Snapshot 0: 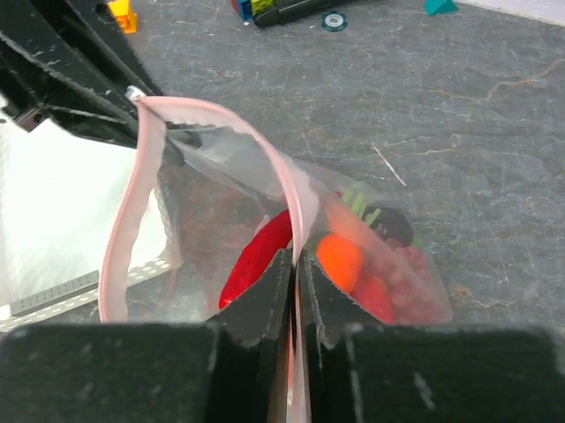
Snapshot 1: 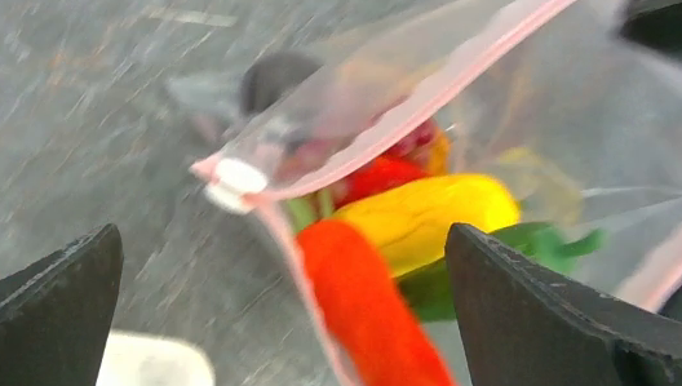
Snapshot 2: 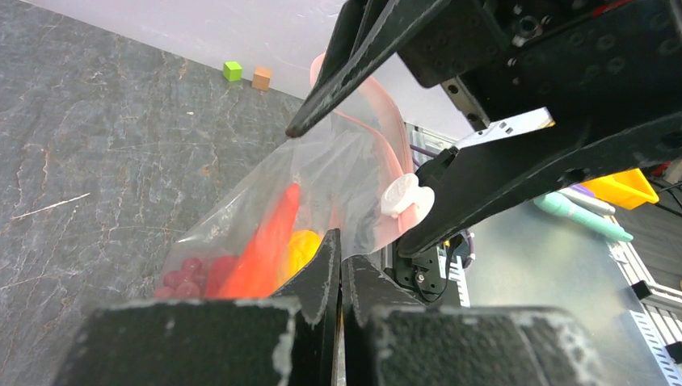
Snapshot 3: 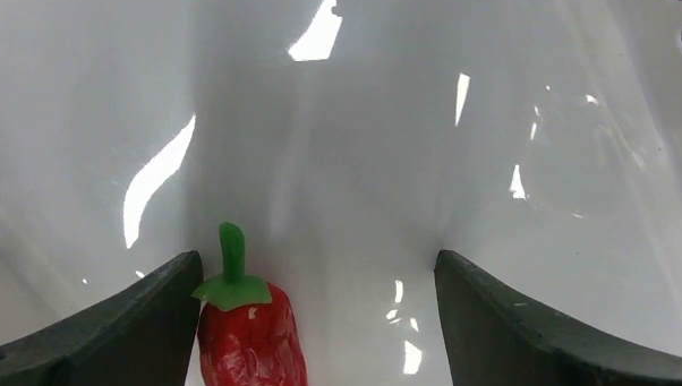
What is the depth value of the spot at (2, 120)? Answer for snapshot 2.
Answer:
42.8 cm
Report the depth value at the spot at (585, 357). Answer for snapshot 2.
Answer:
3.0 cm
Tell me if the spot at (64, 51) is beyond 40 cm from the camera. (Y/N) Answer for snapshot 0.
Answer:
N
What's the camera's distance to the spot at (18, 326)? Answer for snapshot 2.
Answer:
30.2 cm
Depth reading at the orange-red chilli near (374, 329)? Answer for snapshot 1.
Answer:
21.3 cm
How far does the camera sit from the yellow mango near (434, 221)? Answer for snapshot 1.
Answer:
27.2 cm
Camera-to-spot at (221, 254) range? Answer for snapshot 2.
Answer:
40.0 cm
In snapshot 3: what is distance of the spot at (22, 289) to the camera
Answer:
14.5 cm
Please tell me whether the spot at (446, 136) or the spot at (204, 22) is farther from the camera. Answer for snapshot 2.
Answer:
the spot at (446, 136)
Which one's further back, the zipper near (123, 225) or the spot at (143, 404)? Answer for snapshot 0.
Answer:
the zipper near (123, 225)
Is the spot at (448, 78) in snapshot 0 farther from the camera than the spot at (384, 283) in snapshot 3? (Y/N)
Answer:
Y
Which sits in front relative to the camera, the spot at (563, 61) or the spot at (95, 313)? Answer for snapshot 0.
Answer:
the spot at (95, 313)
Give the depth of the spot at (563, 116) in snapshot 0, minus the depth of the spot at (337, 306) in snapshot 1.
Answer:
24.1 cm
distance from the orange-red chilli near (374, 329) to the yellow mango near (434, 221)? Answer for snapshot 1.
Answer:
7.7 cm
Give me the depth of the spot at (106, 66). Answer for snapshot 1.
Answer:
37.5 cm
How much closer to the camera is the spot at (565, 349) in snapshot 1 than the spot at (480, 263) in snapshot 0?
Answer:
31.6 cm
